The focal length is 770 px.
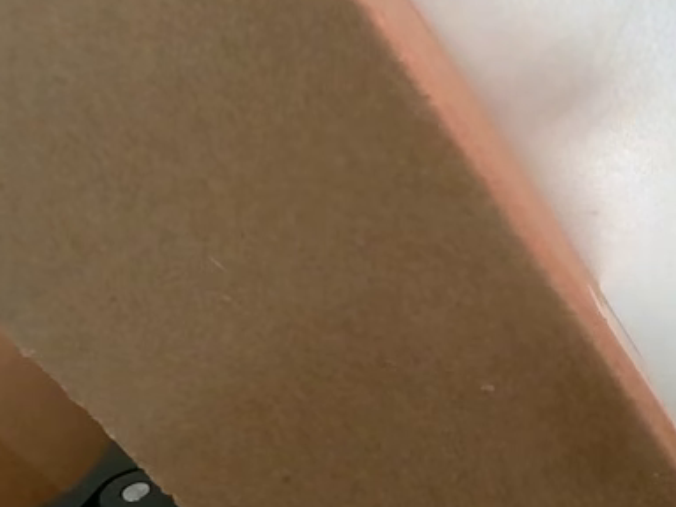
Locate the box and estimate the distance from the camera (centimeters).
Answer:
(271, 282), 8.2 centimeters

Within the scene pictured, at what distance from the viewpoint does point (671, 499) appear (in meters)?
0.085

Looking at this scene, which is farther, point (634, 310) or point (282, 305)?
point (634, 310)

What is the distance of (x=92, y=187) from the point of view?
81 millimetres

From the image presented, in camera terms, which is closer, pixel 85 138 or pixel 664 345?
pixel 85 138

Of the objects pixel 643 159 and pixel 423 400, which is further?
pixel 643 159

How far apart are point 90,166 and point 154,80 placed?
0.037ft

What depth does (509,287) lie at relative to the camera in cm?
7.8

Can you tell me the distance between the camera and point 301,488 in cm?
9.2

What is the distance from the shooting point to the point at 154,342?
0.287 ft

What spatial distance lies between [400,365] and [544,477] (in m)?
0.023

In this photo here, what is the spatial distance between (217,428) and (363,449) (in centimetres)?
1.7

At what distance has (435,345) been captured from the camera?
8.2 cm

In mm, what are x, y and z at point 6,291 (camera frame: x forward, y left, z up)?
(87, 35, -4)

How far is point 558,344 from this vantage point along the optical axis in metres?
0.080

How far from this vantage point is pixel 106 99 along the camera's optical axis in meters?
0.077

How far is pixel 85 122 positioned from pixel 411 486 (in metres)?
0.053

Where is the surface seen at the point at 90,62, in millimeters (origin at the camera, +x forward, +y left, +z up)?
(76, 22, 17)
